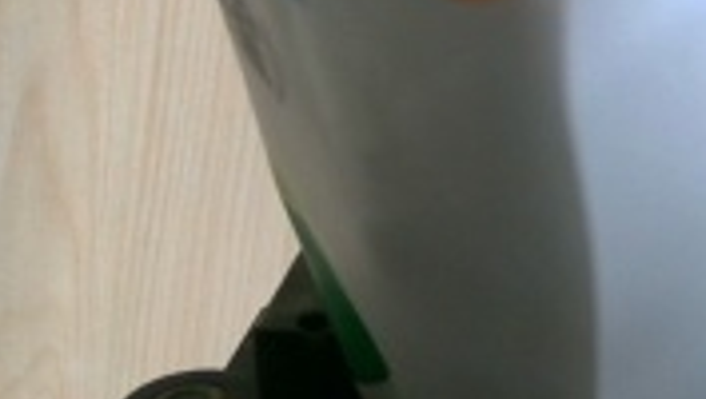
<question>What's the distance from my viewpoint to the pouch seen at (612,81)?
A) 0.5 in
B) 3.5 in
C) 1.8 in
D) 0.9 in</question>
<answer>C) 1.8 in</answer>
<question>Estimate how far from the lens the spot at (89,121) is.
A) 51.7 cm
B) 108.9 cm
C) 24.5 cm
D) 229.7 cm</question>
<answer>C) 24.5 cm</answer>
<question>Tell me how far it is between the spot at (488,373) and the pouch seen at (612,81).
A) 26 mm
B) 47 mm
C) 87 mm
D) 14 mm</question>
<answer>A) 26 mm</answer>
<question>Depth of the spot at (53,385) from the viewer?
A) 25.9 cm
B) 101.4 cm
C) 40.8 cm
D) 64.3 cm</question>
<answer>A) 25.9 cm</answer>
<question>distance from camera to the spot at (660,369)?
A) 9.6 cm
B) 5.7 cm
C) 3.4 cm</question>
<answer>B) 5.7 cm</answer>
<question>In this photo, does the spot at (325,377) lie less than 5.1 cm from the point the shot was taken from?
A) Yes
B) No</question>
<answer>B) No</answer>
